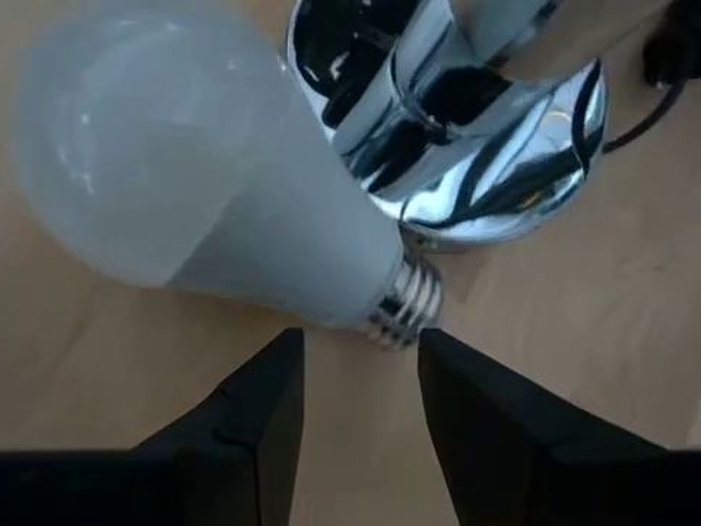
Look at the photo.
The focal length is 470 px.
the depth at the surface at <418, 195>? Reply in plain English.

The distance from the camera to the surface at <418, 195> comes out to 13.1 centimeters.

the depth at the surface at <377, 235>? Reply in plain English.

The distance from the camera to the surface at <377, 235> comes out to 10.9 centimeters.

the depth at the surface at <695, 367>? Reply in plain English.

The distance from the camera to the surface at <695, 367> comes out to 16.8 centimeters.

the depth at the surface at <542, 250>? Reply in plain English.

The distance from the camera to the surface at <542, 250> comes out to 15.8 centimeters.

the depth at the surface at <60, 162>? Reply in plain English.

The distance from the camera to the surface at <60, 162> comes out to 7.7 centimeters.

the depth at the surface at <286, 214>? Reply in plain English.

The distance from the camera to the surface at <286, 214> comes out to 9.1 centimeters.

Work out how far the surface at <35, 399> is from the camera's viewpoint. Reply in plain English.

In this image, the depth of the surface at <35, 399> is roughly 10.9 centimeters.

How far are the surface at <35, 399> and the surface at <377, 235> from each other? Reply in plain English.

The straight-line distance between the surface at <35, 399> and the surface at <377, 235> is 9.1 centimeters.

